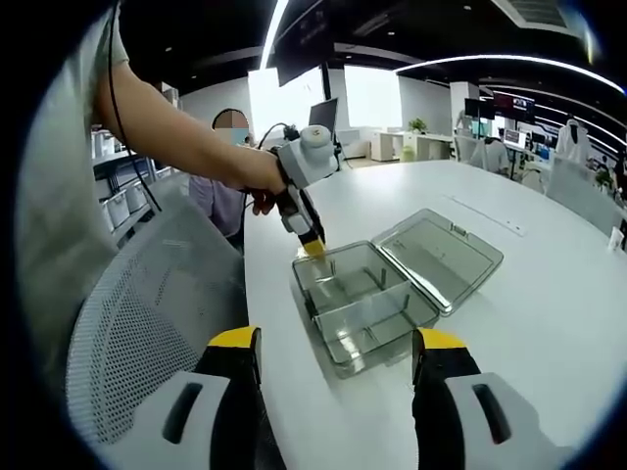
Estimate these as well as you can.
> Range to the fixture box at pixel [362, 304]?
approximately 0.20 m
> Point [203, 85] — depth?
approximately 2.72 m
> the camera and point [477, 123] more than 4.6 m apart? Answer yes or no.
no
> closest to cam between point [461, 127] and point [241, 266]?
point [241, 266]
